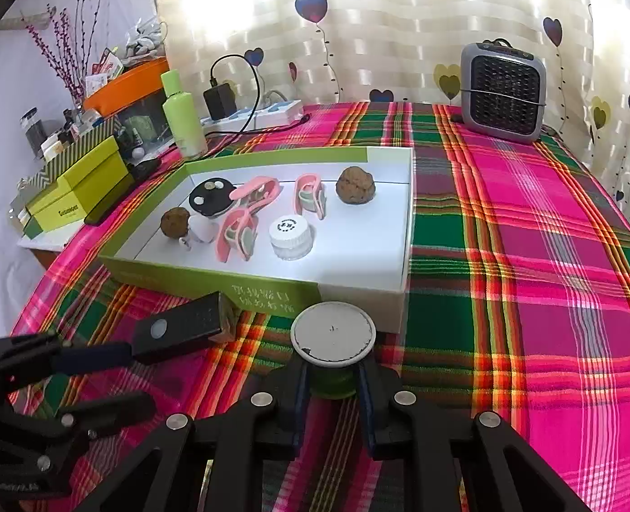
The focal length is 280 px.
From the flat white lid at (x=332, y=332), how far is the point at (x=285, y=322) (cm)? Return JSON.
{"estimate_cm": 5.1}
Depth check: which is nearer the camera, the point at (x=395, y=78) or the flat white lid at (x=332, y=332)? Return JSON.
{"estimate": "flat white lid at (x=332, y=332)"}
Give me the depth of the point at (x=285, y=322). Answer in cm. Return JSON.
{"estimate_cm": 15.3}
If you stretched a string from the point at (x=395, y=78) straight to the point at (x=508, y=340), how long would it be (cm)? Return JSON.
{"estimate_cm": 50.0}
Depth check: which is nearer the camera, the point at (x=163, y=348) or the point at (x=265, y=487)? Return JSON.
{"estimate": "point at (x=265, y=487)"}
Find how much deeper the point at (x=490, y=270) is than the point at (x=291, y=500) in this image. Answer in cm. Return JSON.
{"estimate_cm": 6.4}
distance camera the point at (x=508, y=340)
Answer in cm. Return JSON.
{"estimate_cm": 11.6}
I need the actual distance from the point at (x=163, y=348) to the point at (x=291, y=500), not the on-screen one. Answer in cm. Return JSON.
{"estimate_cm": 10.2}
